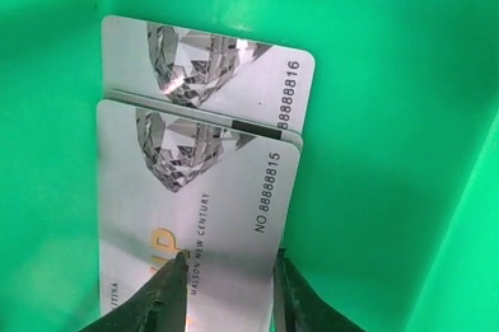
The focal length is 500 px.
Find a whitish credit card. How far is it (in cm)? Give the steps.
Pixel: (210, 73)
Endpoints: (102, 51), (309, 93)
Size in pixels = sqrt((309 - 102)**2 + (93 - 51)**2) = 211 px
Physical size ~ 5.3 cm
Distance = focal length * physical size / size in pixels = 500 * 5.3 / 211 = 12.6 cm
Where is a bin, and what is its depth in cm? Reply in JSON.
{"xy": [470, 216], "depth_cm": 12.5}
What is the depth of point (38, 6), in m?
0.100
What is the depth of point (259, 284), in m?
0.147
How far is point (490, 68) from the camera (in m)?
0.111
